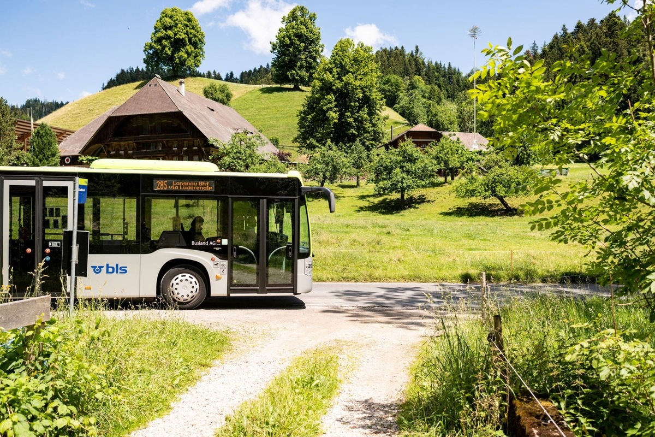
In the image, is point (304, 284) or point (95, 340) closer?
point (95, 340)

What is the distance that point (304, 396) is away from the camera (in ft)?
20.1

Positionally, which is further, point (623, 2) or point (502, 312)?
point (502, 312)

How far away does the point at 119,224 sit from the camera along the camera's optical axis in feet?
39.2

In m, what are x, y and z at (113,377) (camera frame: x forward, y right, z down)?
(5.92, -2.31, 1.71)

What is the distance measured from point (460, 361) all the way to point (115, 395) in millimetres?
3479

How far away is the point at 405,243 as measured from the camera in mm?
24453

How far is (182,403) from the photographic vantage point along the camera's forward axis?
6.13 meters

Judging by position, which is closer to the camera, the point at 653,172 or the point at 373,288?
the point at 653,172

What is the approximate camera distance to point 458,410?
5.27 meters

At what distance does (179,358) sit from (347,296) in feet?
25.2

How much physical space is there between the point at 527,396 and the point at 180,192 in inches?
364

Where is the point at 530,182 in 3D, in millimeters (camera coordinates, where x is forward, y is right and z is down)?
(6109, 2259, -403)

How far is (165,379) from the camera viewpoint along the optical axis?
661 centimetres

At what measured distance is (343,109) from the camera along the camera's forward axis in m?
64.0

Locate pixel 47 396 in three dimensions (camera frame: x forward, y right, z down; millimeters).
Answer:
(4340, -2213, 1407)

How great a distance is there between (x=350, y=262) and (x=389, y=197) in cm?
3297

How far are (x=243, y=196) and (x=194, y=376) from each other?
608 cm

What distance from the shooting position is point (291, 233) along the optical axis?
12617 mm

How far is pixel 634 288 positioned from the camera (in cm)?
472

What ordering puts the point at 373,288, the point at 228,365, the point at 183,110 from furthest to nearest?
the point at 183,110, the point at 373,288, the point at 228,365

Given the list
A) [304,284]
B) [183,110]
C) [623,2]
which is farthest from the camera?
[183,110]

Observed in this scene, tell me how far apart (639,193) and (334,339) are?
6241 mm
